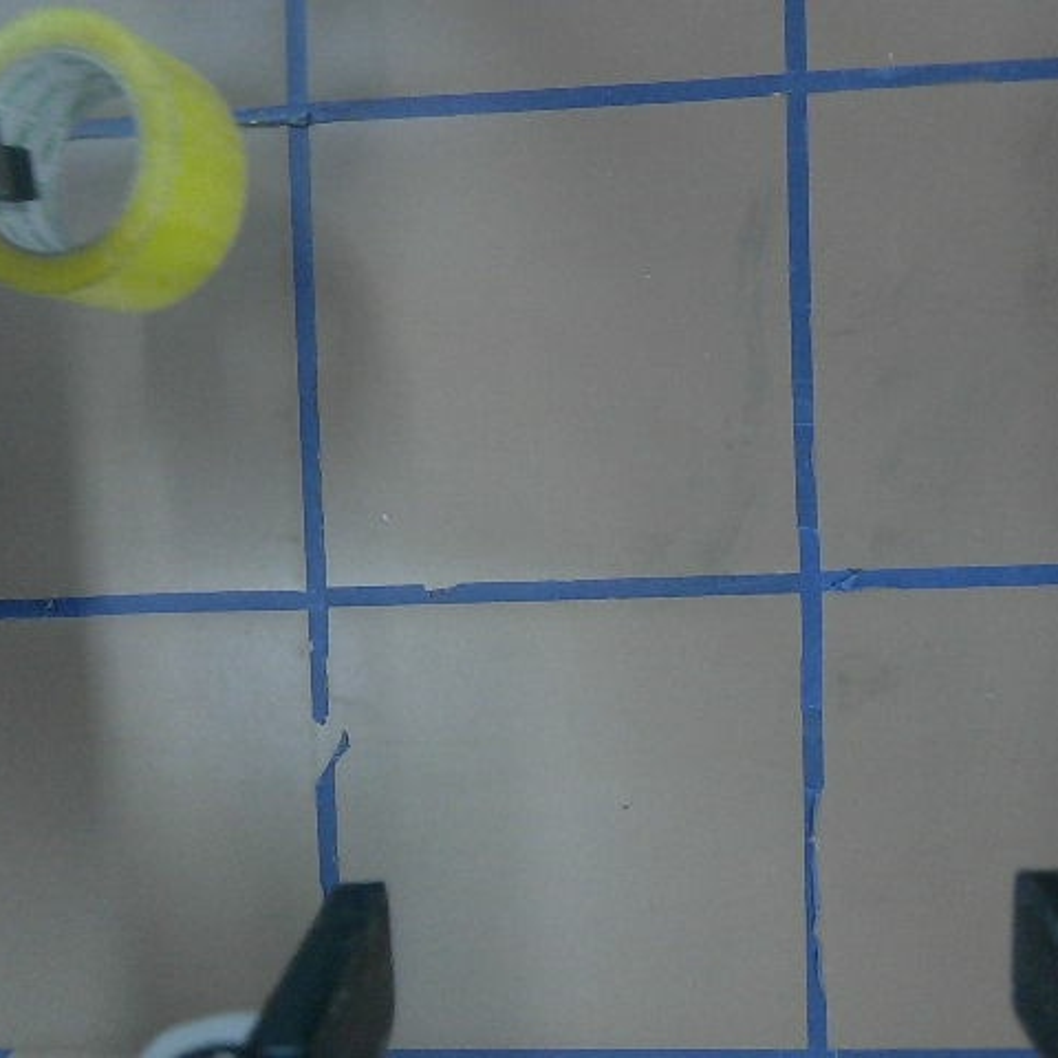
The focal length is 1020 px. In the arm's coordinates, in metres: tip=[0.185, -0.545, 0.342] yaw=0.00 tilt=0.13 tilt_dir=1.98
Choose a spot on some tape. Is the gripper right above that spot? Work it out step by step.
Tape: pixel (54, 65)
Where the gripper would land: (689, 662)
Offset right in the image ≈ -0.248 m
Offset up in the image ≈ 0.255 m
Image right, in the arm's axes = (cos(yaw), sin(yaw)) = (cos(0.00), sin(0.00)) = (1.000, 0.000)
Image up, in the arm's axes = (-sin(yaw), cos(yaw)) = (0.000, 1.000)
Move = offset right × image right + offset up × image up = -0.248 × (1.000, 0.000) + 0.255 × (0.000, 1.000) = (-0.248, 0.255) m
New position = tip + move = (0.185, -0.545) + (-0.248, 0.255) = (-0.063, -0.290) m
Distance to move = √((-0.248)² + 0.255²) = 0.356 m
Lined up (within 0.02 m)? 0.356 ≥ 0.02, so no
